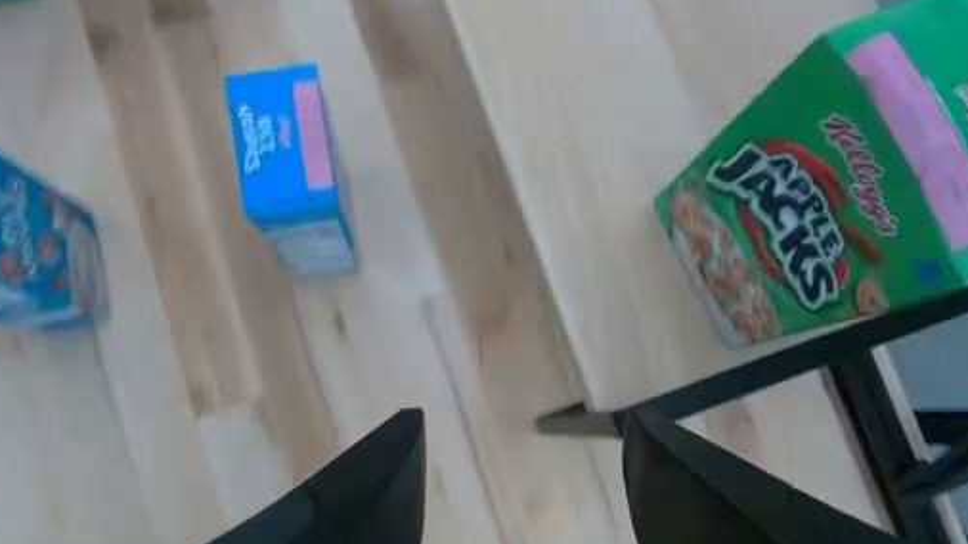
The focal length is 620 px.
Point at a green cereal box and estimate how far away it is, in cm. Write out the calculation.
Position in the image: (879, 184)
Opposite edges: (799, 56), (920, 299)
Size in the image = √((920 - 799)² + (299 - 56)²) = 271 px
Real size ≈ 7.0 cm
Distance = focal length × real size / size in the image = 620 × 7.0 / 271 = 16.0 cm
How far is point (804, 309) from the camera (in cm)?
20.4
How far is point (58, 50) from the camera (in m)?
0.412
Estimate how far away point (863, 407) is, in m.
0.412
